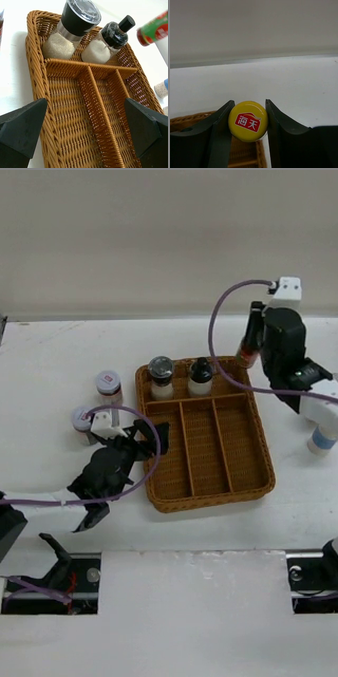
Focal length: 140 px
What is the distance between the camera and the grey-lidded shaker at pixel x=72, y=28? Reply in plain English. The camera is separated from the grey-lidded shaker at pixel x=72, y=28 by 221 mm.
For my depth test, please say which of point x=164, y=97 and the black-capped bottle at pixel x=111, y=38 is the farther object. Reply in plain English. Comparing the black-capped bottle at pixel x=111, y=38 and point x=164, y=97, the more distant object is point x=164, y=97.
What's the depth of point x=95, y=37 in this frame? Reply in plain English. In camera coordinates, point x=95, y=37 has a depth of 307 mm.
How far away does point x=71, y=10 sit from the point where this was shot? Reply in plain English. The picture puts point x=71, y=10 at a depth of 199 mm.
